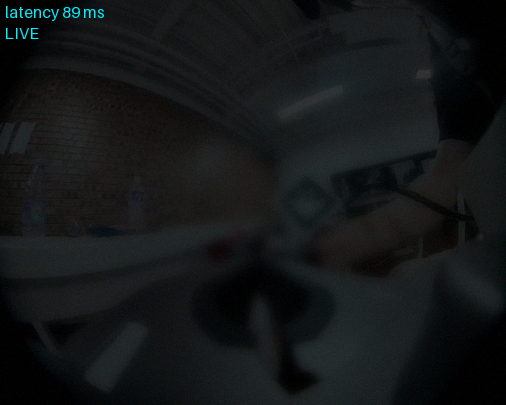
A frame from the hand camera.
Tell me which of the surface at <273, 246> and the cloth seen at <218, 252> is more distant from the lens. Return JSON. {"answer": "cloth seen at <218, 252>"}
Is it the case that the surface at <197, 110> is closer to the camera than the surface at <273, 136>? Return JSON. {"answer": true}
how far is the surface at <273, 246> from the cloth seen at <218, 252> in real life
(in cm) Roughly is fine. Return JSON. {"answer_cm": 10}
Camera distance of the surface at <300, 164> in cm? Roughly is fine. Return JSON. {"answer_cm": 300}
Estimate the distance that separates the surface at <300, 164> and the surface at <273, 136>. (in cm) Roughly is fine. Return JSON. {"answer_cm": 103}
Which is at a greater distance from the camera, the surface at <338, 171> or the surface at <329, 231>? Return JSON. {"answer": "surface at <338, 171>"}
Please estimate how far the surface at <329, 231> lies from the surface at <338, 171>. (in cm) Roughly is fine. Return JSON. {"answer_cm": 313}
